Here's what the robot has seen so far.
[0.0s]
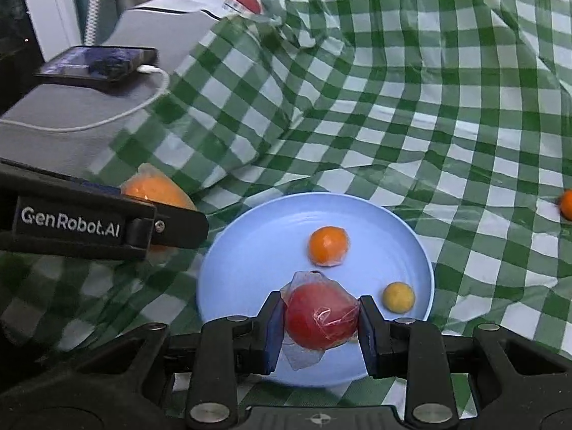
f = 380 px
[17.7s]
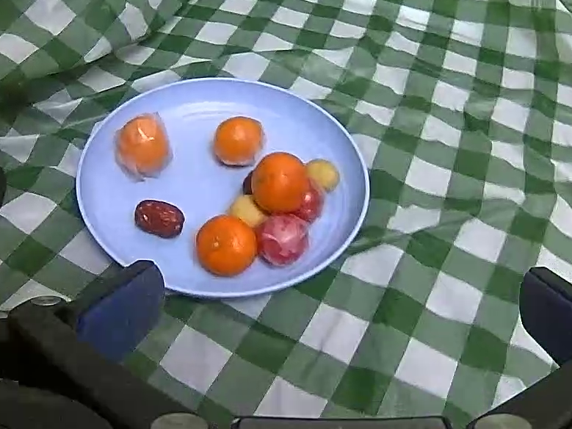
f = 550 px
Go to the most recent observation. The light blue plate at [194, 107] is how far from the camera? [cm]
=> about 41.9 cm
